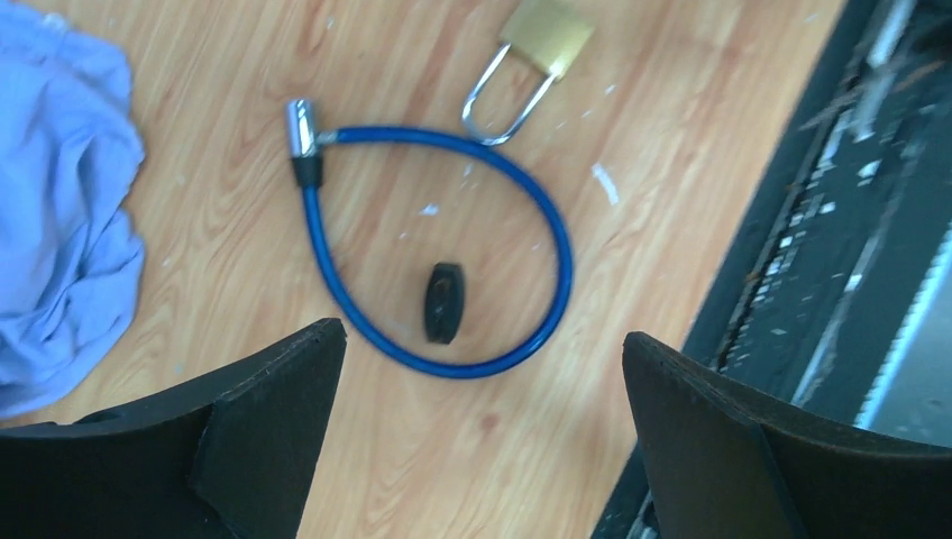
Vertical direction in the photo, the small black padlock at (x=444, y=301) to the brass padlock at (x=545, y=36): up.
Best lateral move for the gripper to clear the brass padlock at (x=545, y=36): left.
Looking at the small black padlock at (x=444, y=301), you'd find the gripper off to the right in this shot.
